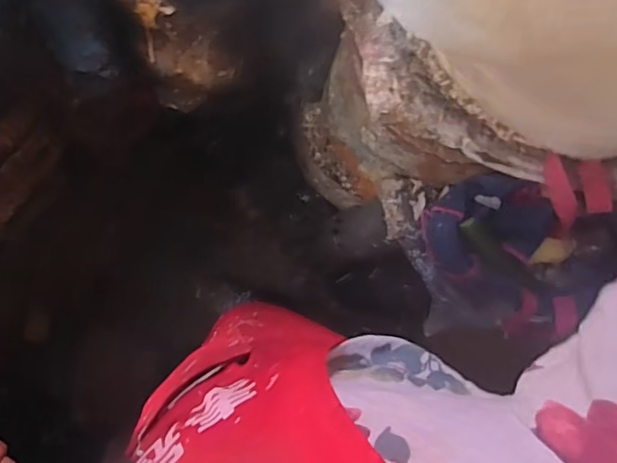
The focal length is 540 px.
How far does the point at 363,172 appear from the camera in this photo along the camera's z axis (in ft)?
3.090

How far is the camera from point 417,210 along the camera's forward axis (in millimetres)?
847

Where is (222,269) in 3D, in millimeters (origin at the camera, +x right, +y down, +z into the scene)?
(-240, 102, 1396)

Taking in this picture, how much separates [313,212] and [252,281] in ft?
1.138

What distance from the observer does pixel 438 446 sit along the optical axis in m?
0.265

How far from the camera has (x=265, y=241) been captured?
1388 millimetres

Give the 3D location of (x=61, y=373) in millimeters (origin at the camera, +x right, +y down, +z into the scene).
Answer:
(-604, 344, 1205)

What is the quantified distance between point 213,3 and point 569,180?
45.9 centimetres

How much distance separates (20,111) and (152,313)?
704 millimetres

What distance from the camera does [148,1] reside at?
25.12 inches

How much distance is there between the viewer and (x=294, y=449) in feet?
0.914

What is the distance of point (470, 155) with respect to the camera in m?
0.698

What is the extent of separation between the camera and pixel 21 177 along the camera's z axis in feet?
2.828

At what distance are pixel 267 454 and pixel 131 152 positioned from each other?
1.074 meters

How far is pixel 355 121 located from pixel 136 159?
63.7cm

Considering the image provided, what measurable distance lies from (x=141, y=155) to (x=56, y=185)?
21.1 cm

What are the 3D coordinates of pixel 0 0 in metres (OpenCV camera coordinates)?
(-0.355, -0.265, 0.568)

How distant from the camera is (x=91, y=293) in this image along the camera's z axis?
1.255 m
